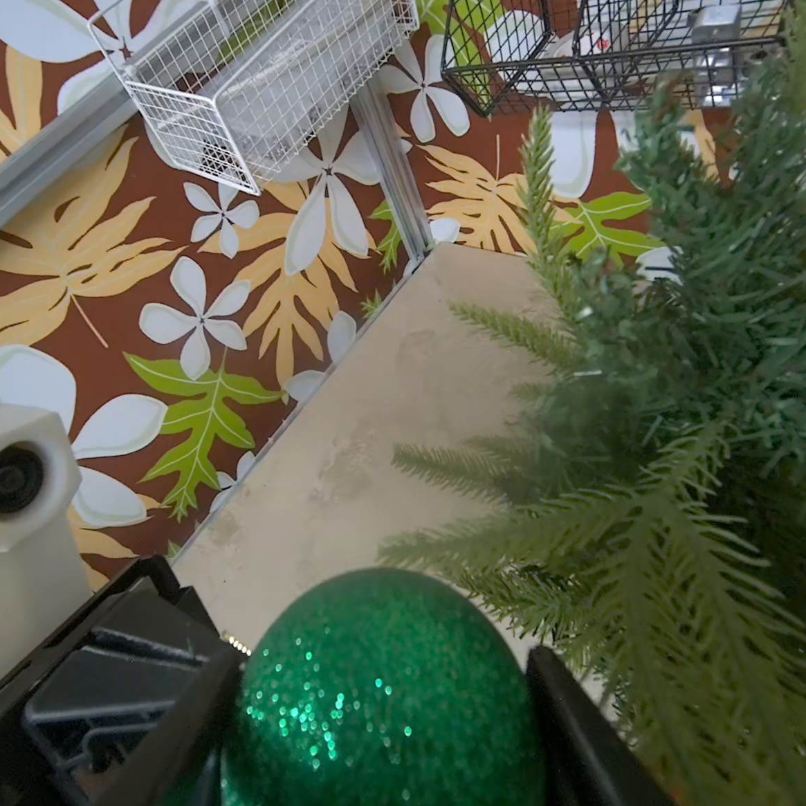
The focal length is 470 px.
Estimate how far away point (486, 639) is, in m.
0.079
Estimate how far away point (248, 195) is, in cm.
60.0
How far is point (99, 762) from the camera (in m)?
0.132
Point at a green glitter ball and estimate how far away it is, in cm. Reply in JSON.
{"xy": [385, 719], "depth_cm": 6.8}
